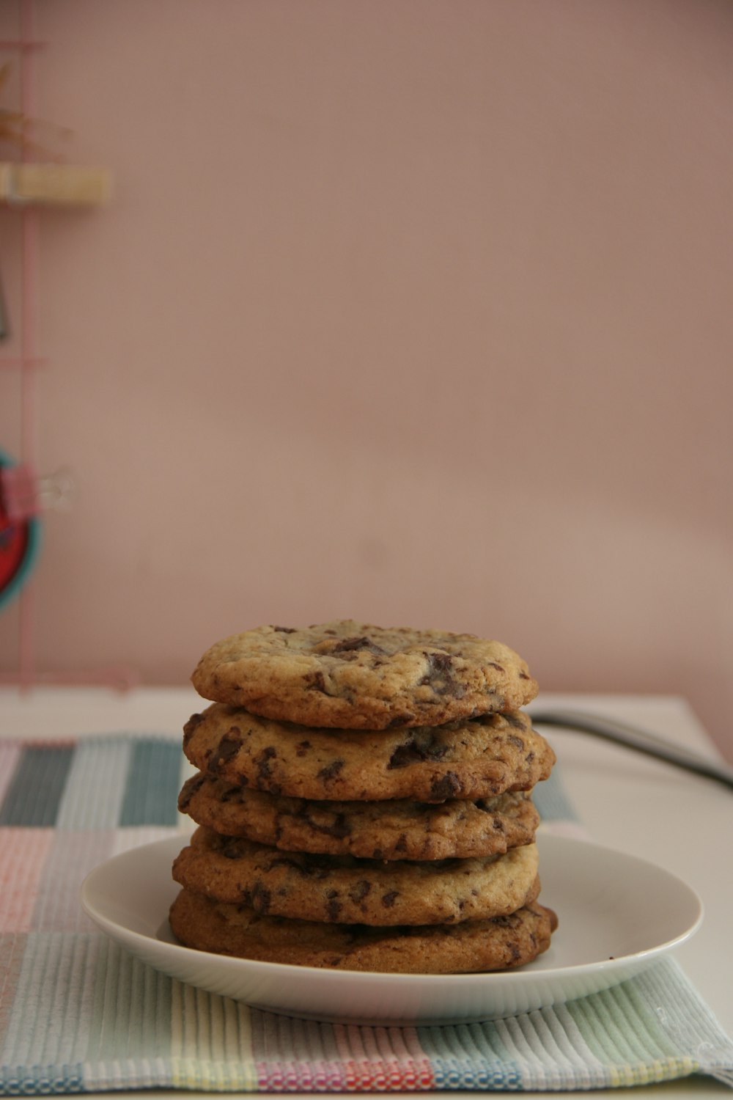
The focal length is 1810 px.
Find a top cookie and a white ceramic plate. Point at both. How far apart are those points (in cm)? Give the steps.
Top cookie: at (363, 675), depth ≈ 47.6 cm
White ceramic plate: at (574, 963), depth ≈ 50.6 cm
Gap in the image plane ≈ 10.1 cm
Depth gap = 50.6 - 47.6 = 3.0 cm
Straight-line distance = sqrt(gap in the image plane^2 + depth gap^2) = sqrt(10.1^2 + 3.0^2) = 10.5 cm
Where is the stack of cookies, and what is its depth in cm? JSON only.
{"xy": [362, 802], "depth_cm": 47.8}
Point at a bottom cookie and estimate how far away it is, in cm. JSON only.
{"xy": [362, 939], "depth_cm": 47.7}
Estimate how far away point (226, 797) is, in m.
0.49
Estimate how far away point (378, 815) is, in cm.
47.7
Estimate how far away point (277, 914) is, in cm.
47.4
